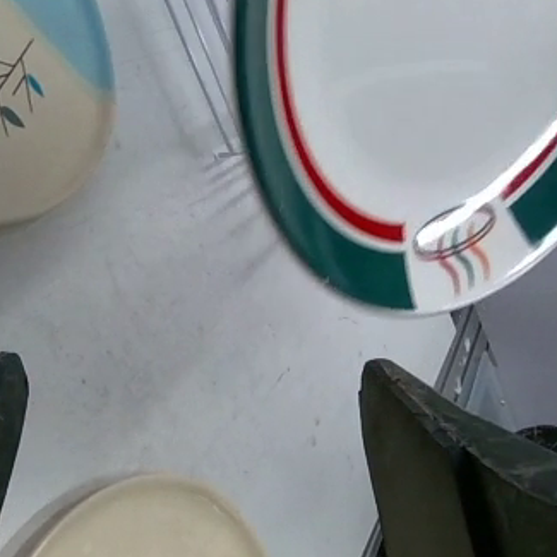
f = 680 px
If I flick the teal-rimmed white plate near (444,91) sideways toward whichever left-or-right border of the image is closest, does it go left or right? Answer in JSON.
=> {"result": "right"}
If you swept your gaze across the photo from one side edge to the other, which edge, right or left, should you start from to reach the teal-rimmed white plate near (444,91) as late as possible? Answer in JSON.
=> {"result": "left"}
